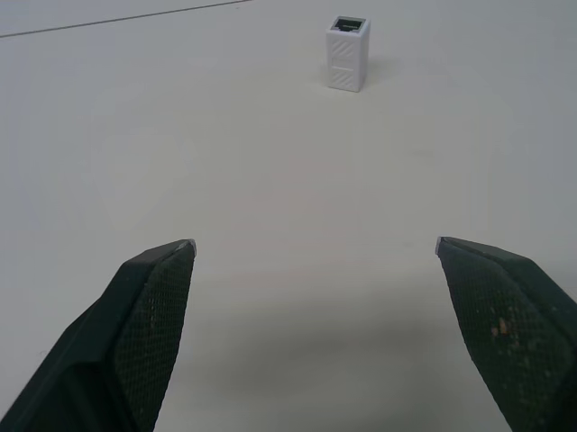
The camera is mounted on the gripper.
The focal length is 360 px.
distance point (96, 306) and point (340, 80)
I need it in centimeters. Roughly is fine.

~19 centimeters

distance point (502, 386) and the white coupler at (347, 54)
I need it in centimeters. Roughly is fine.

~18 centimeters

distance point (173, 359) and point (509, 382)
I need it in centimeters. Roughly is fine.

~7 centimeters

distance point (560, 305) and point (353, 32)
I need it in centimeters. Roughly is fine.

~17 centimeters

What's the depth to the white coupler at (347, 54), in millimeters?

~196 millimeters

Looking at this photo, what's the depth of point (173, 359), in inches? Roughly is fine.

~3 inches

